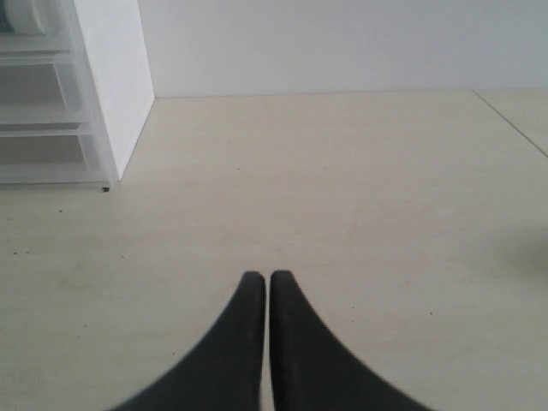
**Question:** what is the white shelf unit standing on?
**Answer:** the pale wood-look surface

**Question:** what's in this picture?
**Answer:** a mostly empty pale wood-look surface with part of a white shelf unit at the left, a white wall behind, and two dark gripper fingers at the bottom.

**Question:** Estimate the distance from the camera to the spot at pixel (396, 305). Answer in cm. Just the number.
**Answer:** 33.1

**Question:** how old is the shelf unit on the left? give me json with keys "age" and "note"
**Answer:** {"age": null, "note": "can't tell the age from a photo"}

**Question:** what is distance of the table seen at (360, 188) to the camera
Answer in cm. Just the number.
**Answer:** 46.4

